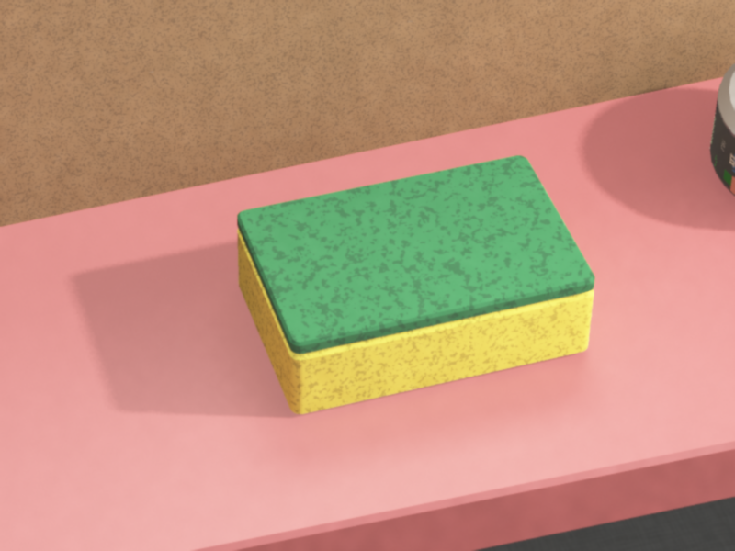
Distance of the sponge @ 412,283 from the lens? Report lengths in meters.
0.852 m

What's the z-distance of the spot at 382,357 from the camera? Report lengths in meters.
0.846 m

How far is the spot at 39,23 from me, looking through this camera? Report lengths in meters.
0.868 m

camera to the spot at 456,253 distance pls
Report lengths in meters.
0.864 m

I'm checking: the spot at 390,449 further than 0.4 m from the camera? (yes/no)
yes

